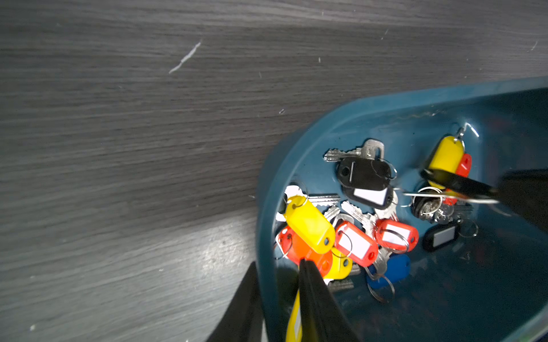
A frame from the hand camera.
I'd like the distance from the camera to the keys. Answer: 5.3 inches
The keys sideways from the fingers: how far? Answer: right 2.2 inches
